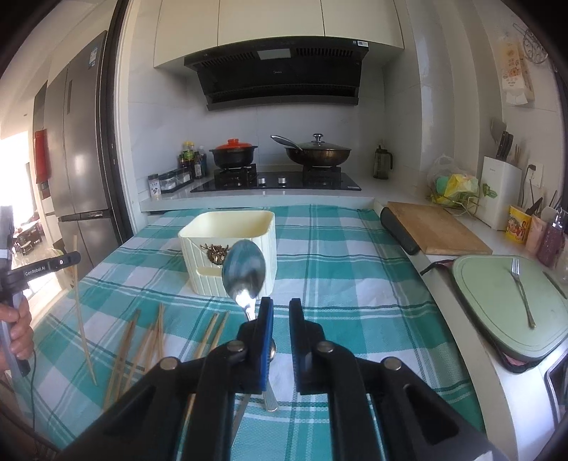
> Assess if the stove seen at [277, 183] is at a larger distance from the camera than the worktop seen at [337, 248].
Yes.
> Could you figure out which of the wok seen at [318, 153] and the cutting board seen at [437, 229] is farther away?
the wok
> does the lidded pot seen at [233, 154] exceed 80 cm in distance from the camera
Yes.
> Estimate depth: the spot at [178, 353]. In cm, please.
The spot at [178, 353] sits about 27.3 cm away.
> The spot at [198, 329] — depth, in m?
Around 0.318 m.
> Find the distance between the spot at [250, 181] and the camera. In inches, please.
Close to 40.5 in.
